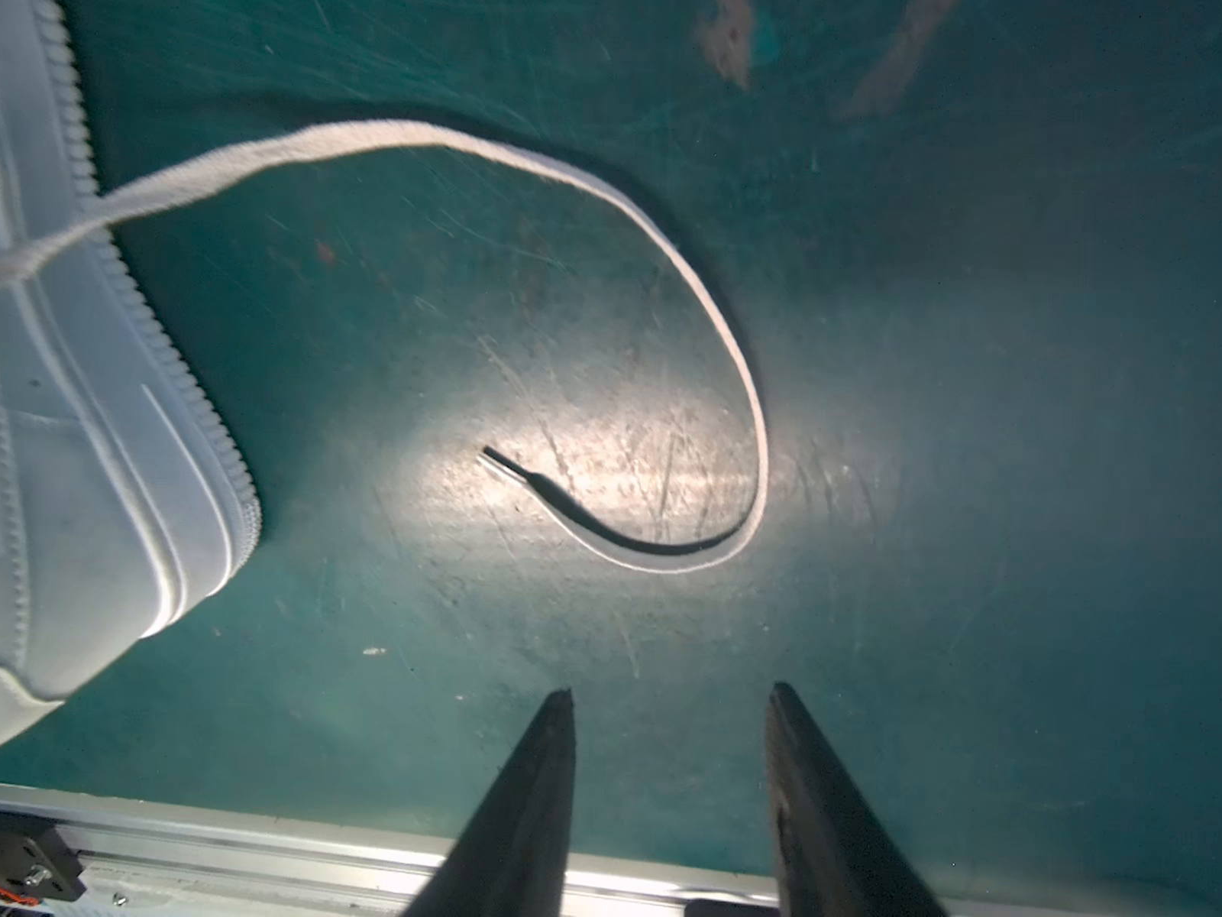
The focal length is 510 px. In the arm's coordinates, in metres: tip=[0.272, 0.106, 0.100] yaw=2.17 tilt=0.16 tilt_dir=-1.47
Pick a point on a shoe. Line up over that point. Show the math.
Shoe: at (88, 488)
Going straight down, the gripper lands at: (690, 469)
Offset right in the image ≈ -0.175 m
Offset up in the image ≈ 0.006 m, after correcting for the viewing angle (in raw pixels, the point is below the landing spot)
Image right, in the arm's axes = (cos(yaw), sin(yaw)) = (cos(2.17), sin(2.17)) = (-0.564, 0.826)
Image up, in the arm's axes = (-sin(yaw), cos(yaw)) = (-0.826, -0.564)
Move = offset right × image right + offset up × image up = -0.175 × (-0.564, 0.826) + 0.006 × (-0.826, -0.564) = (0.094, -0.148) m
New position = tip + move = (0.272, 0.106) + (0.094, -0.148) = (0.366, -0.042) m
Distance to move = √(0.094² + (-0.148)²) = 0.175 m
Lined up before the move (within 0.02 m)? 0.175 ≥ 0.02, so no
